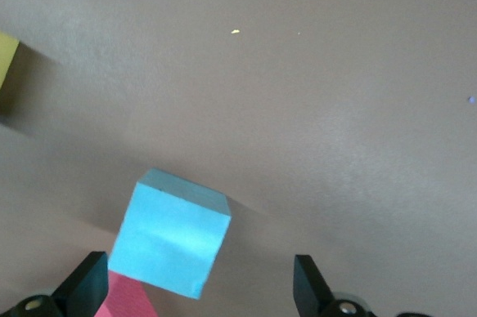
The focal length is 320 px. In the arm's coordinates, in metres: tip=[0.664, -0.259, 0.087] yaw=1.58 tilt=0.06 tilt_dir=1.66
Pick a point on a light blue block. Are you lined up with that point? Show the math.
Light blue block: at (172, 233)
Where the gripper would land: (201, 246)
Offset right in the picture ≈ -0.018 m
Offset up in the picture ≈ 0.009 m
Picture right, in the arm's axes = (cos(yaw), sin(yaw)) = (cos(1.58), sin(1.58)) = (-0.009, 1.000)
Picture up, in the arm's axes = (-sin(yaw), cos(yaw)) = (-1.000, -0.009)
Move = offset right × picture right + offset up × picture up = -0.018 × (-0.009, 1.000) + 0.009 × (-1.000, -0.009) = (-0.009, -0.018) m
Target = tip + move = (0.664, -0.259) + (-0.009, -0.018) = (0.655, -0.277) m
Length of the move = √((-0.009)² + (-0.018)²) = 0.02012 m
Lined up (within 0.02 m)? 0.02012 ≥ 0.02, so no
